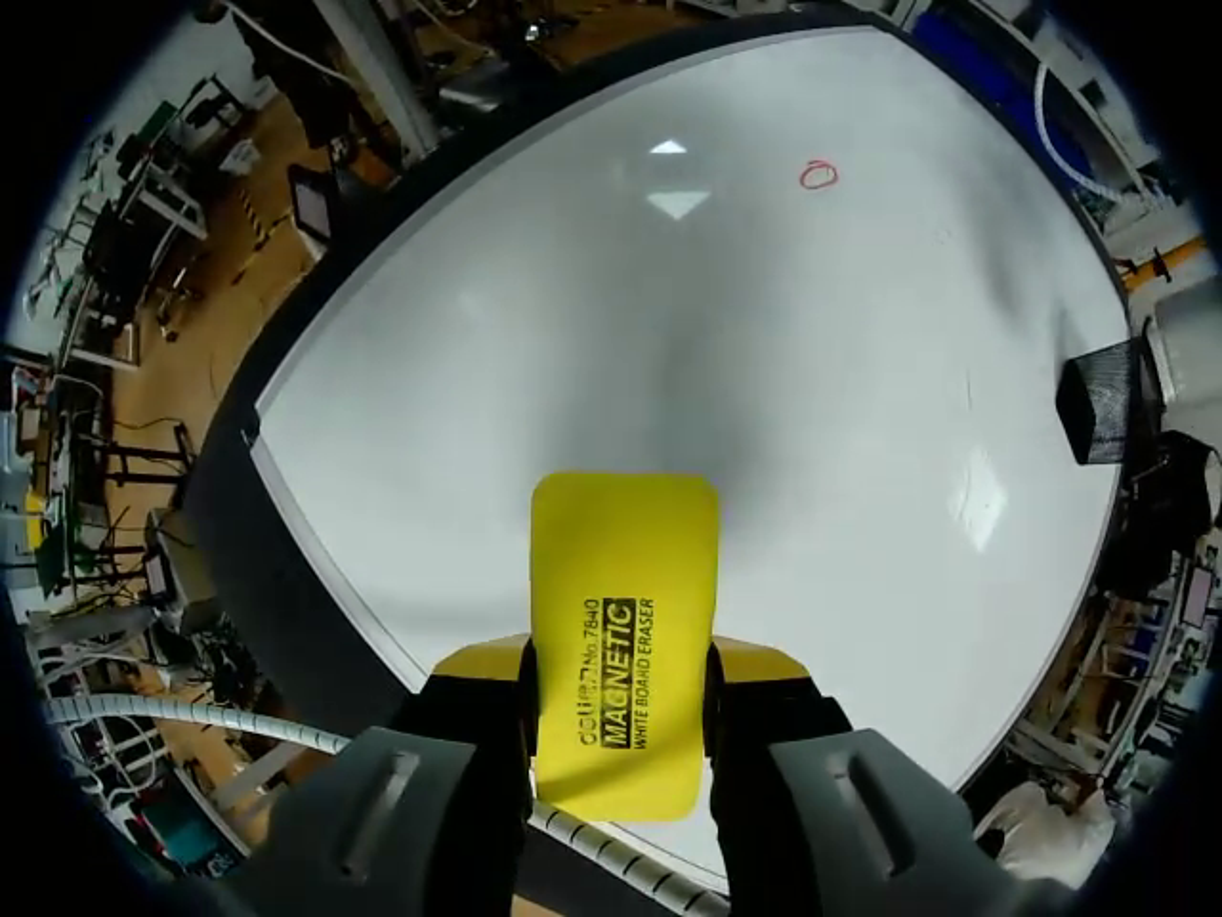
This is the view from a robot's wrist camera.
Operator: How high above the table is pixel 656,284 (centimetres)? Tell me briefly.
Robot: Measured up from the table, pixel 656,284 is at 0.0 centimeters.
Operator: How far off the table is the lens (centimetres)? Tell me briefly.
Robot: The lens's height over the table is 17.7 centimeters.
